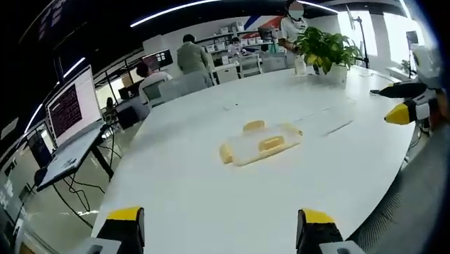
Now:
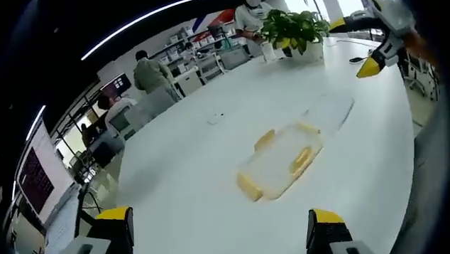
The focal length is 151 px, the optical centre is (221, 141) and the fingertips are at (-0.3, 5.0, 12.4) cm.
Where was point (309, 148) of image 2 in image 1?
[282, 138]
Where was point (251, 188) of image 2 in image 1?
[226, 153]
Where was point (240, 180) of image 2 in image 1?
[222, 148]
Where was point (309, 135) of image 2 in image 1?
[291, 133]
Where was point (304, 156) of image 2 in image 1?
[273, 142]
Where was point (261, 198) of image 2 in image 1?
[230, 163]
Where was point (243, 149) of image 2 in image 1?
[236, 129]
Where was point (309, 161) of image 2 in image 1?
[279, 148]
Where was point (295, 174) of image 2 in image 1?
[262, 153]
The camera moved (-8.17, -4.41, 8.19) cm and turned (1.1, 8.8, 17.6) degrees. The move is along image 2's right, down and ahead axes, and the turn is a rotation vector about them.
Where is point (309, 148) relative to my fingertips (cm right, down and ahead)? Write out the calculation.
In image 1: (282, 138)
Lens distortion: too large to triangulate
Depth ~ 23.5 cm
Right of the camera ~ 15.8 cm
Down from the camera ~ 1.3 cm
Offset = (right, down, depth) - fingertips = (15.8, 1.3, 23.5) - (-0.3, 5.0, 12.4) = (16.1, -3.7, 11.1) cm
Is that point where the fingertips would close? no
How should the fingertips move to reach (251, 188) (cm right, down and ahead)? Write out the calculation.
In image 1: (226, 153)
Lens distortion: small
With the camera's turn undone = (226, 153) rotated by (-1.1, -8.8, -17.6) degrees = (207, 157)
Parallax in x = 207 - 251 = -44 px
Pixels from centre = 207 - 221 = -14 px
Depth = (focal length * move right - pixels from centre * move ahead) / parallax = (151 * (-8.17) - (-14) * 8.19) / (-44) = (-1233.67 - (-114.66)) / (-44) = -1119.01 / (-44) = 25.4 cm
Right of the camera ~ 5.4 cm
Down from the camera ~ 8.4 cm
Offset = (right, down, depth) - fingertips = (5.4, 8.4, 25.4) - (-0.3, 5.0, 12.4) = (5.7, 3.4, 13.0) cm
Is that point where the fingertips would close? no
